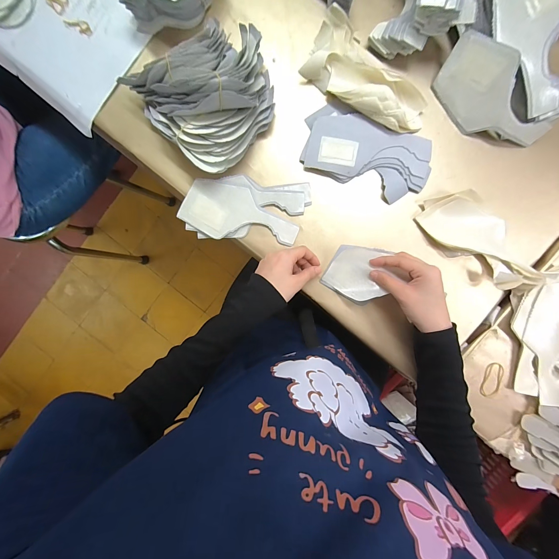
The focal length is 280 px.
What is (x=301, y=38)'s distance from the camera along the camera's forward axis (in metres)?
0.411

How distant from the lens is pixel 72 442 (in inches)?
8.34

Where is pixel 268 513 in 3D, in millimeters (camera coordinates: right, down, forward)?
(-7, 144, 171)

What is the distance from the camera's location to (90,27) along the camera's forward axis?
41.8 centimetres

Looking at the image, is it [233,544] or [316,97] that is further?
[316,97]

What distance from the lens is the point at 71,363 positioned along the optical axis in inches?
46.79

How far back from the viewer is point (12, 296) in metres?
1.244

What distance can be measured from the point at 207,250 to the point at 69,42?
2.548 ft

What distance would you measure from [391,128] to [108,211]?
1104mm

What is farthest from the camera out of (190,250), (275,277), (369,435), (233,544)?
(190,250)

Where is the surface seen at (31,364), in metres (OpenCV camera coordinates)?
(-1.038, 0.356, 1.160)

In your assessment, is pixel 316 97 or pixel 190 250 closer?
pixel 316 97

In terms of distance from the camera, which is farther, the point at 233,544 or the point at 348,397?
the point at 348,397

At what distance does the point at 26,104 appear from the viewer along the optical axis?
1.934ft

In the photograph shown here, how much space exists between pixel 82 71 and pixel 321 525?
62.8cm

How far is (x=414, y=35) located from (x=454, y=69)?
2.84 inches

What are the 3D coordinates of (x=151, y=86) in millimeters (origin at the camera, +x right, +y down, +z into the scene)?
(-172, -259, 373)

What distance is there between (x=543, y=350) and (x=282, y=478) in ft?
1.437

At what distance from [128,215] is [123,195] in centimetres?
7.8

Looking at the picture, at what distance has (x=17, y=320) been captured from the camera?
4.300ft

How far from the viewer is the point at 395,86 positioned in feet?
1.288

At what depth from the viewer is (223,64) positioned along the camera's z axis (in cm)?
36.8

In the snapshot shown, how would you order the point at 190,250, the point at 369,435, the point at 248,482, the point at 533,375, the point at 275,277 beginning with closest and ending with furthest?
the point at 248,482, the point at 369,435, the point at 275,277, the point at 533,375, the point at 190,250
